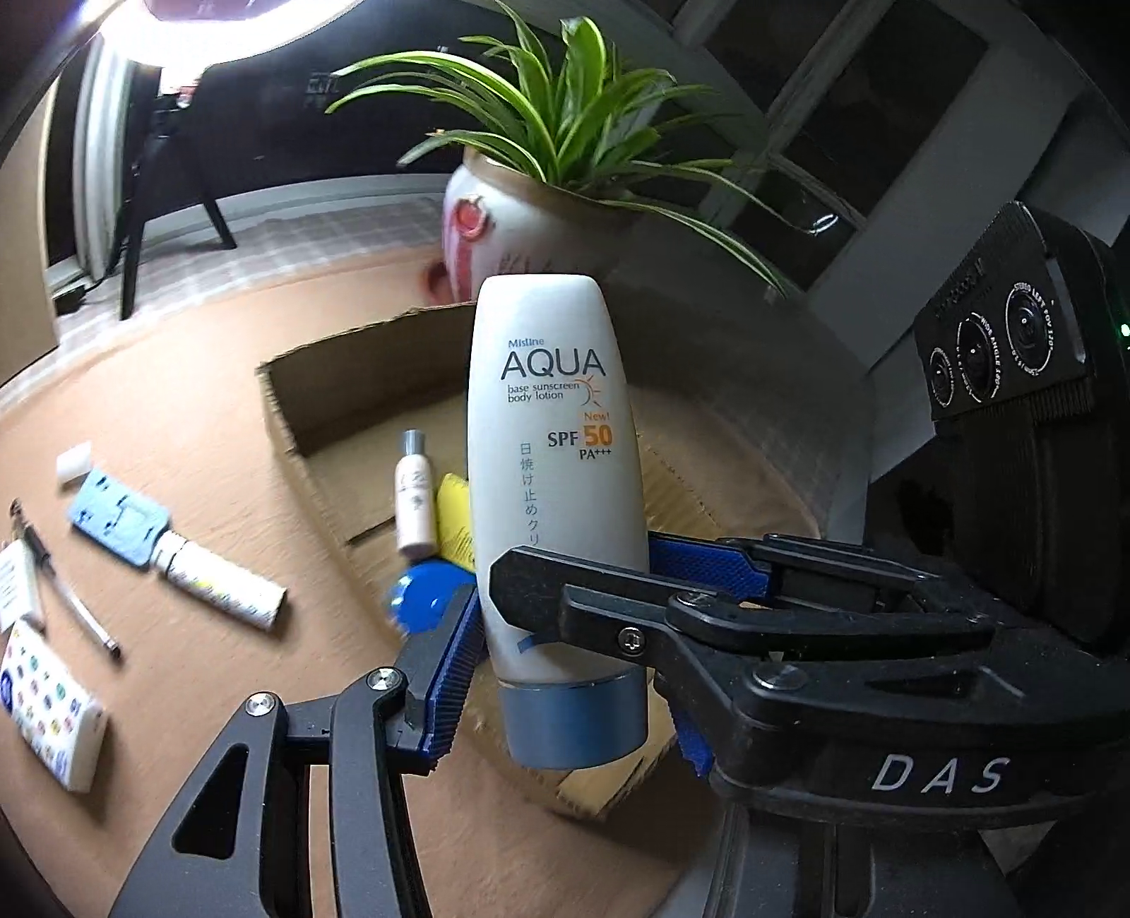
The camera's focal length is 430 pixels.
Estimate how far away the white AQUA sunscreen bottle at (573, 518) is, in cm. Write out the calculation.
True size ~ 4.4 cm
Edge pixels: (472, 528), (643, 512)
Apparent size = sqrt((643 - 472)**2 + (528 - 512)**2) = 172 px
Depth = focal length * true size / apparent size = 430 * 4.4 / 172 = 11.0 cm
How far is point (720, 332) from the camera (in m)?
0.60
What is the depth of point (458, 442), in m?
0.27
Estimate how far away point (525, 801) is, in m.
0.17
